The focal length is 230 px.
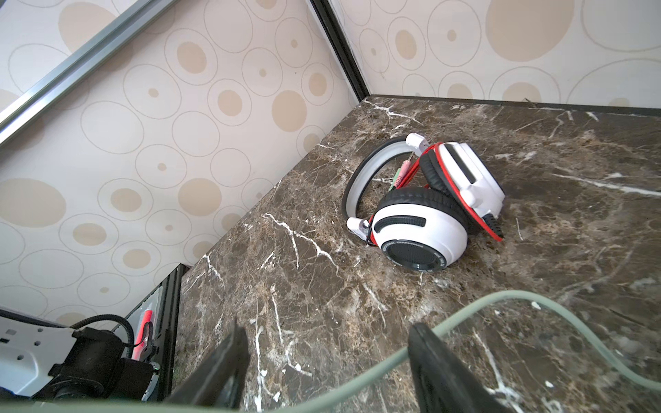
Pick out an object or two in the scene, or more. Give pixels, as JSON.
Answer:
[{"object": "limp-looking pale whitish-green cable", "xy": [508, 295]}]

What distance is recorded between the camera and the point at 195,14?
1.652ft

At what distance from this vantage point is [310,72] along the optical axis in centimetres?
65.5

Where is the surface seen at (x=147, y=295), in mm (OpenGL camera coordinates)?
(-526, -247, -667)

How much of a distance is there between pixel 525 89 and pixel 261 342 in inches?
21.80

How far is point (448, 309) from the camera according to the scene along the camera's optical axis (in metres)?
0.24

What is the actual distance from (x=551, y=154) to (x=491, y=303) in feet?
0.64

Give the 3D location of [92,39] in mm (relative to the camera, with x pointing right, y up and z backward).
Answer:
(-441, 284, -428)

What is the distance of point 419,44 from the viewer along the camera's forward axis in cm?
47.1

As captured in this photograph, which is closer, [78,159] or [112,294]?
[78,159]

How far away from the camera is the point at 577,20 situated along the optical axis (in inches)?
10.95

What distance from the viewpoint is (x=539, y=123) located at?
317mm

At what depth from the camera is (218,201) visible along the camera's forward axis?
26.20 inches

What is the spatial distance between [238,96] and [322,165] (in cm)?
27.5

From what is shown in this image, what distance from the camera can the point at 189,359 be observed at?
0.41 m

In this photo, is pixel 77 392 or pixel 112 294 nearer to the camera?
pixel 77 392

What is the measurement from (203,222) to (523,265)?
707 millimetres

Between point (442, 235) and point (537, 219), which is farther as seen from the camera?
point (537, 219)
